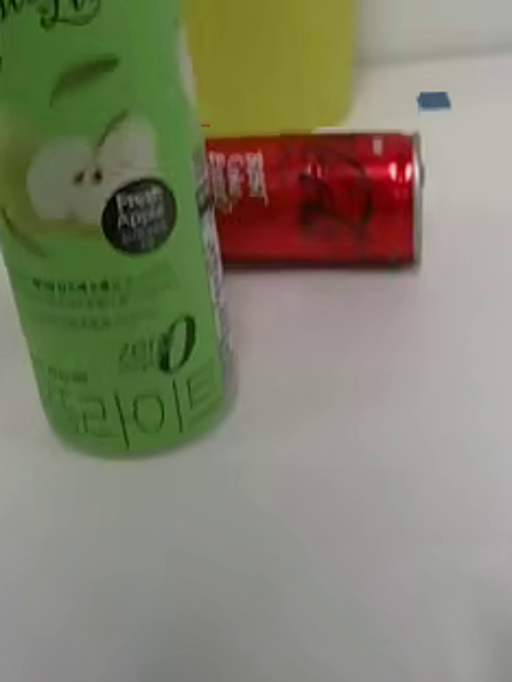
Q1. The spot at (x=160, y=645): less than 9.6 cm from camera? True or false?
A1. false

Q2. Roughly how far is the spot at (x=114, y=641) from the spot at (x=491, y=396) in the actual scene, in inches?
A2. 5.4 in

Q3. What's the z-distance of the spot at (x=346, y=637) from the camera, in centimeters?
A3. 20.6 cm

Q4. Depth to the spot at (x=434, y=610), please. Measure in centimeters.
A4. 21.0 cm

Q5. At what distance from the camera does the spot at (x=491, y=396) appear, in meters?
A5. 0.277 m

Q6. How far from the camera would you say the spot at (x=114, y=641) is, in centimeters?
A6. 21.1 cm

